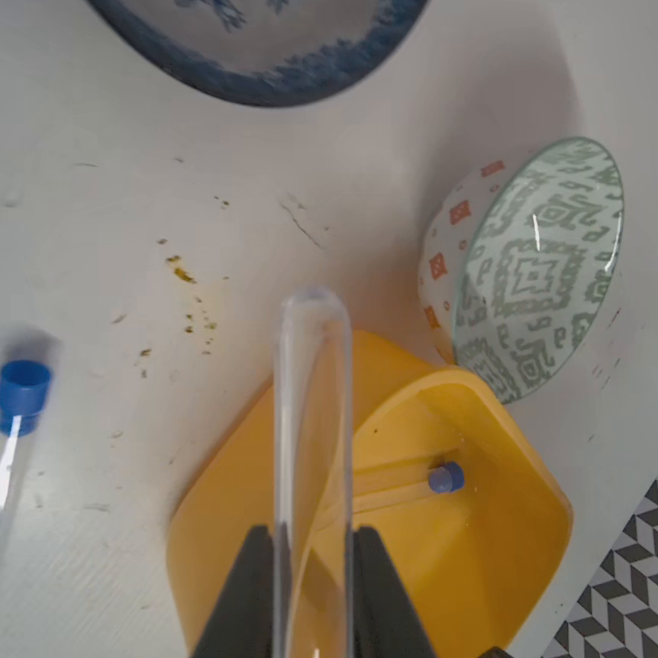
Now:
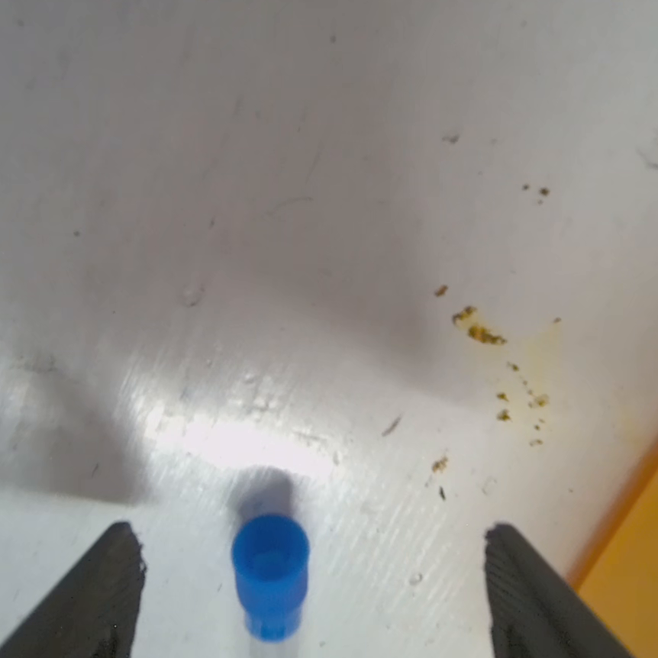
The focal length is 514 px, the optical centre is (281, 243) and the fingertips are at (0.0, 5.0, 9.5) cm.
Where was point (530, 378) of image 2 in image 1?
[208, 310]
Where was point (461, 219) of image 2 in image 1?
[179, 205]
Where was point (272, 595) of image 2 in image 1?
[21, 397]
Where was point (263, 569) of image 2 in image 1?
[20, 377]
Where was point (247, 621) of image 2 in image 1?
out of view
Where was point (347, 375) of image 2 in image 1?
[95, 278]
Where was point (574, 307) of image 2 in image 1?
[237, 273]
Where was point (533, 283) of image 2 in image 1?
[215, 253]
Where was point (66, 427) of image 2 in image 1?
out of view
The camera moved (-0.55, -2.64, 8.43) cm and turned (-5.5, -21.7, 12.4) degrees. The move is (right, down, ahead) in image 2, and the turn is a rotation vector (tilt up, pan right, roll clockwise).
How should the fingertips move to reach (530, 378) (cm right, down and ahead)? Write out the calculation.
Same point in image 1: (208, 310)
Lens distortion: small
Corrected for the turn = (208, 310) rotated by (5.5, 21.7, -12.4) degrees = (415, 254)
Parallax in y = 254 − 378 = -124 px
Pixels from centre = 254 − 243 = 11 px
Depth = (focal length × move down − pixels from centre × move ahead) ÷ parallax = (514 × (-2.64) − 11 × 8.43) ÷ (-124) = (-1356.96 − 92.73) ÷ (-124) = -1449.69 ÷ (-124) = 11.7 cm
Right of the camera ≈ 5.6 cm
Down from the camera ≈ 2.8 cm
From the fingertips = (right, down, depth) − fingertips = (5.6, 2.8, 11.7) − (0.0, 5.0, 9.5) = (5.6, -2.2, 2.2) cm
Is that point where the fingertips would close? no
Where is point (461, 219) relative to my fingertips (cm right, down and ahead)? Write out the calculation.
Same point in image 1: (179, 205)
Lens distortion: small
Corrected for the turn = (179, 205) rotated by (5.5, 21.7, -12.4) degrees = (363, 157)
Parallax in x = 363 − 461 = -98 px
Pixels from centre = 363 − 281 = 82 px
Depth = (focal length × move right − pixels from centre × move ahead) ÷ parallax = (514 × (-0.55) − 82 × 8.43) ÷ (-98) = (-282.7 − 691.26) ÷ (-98) = -973.96 ÷ (-98) = 9.9 cm
Right of the camera = (x − centre x) × depth ÷ focal length = (461 − 281) × 9.9 ÷ 514 = 3.5 cm
Down from the camera = (y − centre y) × depth ÷ focal length = (219 − 243) × 9.9 ÷ 514 = -0.5 cm
From the fingertips = (right, down, depth) − fingertips = (3.5, -0.5, 9.9) − (0.0, 5.0, 9.5) = (3.5, -5.5, 0.4) cm
Is that point where the fingertips would close? no
